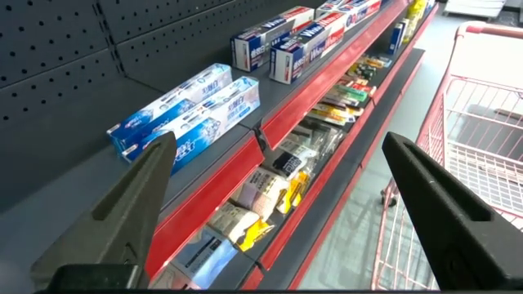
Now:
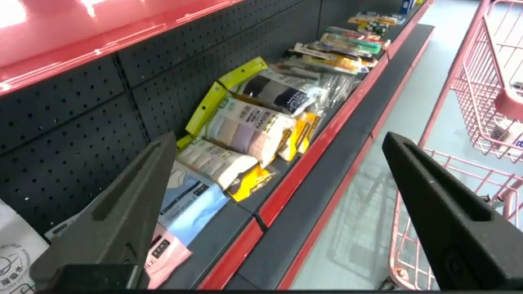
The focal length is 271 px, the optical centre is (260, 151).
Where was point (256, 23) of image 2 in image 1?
hidden
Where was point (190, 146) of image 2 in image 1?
hidden
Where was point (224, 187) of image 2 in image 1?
[233, 241]
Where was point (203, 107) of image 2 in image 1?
hidden
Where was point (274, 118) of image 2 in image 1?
[273, 180]
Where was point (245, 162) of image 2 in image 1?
[249, 219]
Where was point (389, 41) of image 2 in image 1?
[375, 88]
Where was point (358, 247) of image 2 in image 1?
[346, 271]
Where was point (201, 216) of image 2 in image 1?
[216, 266]
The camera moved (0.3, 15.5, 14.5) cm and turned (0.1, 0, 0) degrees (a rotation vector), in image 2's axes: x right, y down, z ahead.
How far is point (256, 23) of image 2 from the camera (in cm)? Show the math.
Same point in image 1: hidden, so can't triangulate
Estimated depth ≈ 78.5 cm
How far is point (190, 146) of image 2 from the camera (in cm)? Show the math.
Same point in image 1: hidden, so can't triangulate
Estimated depth ≈ 61.9 cm
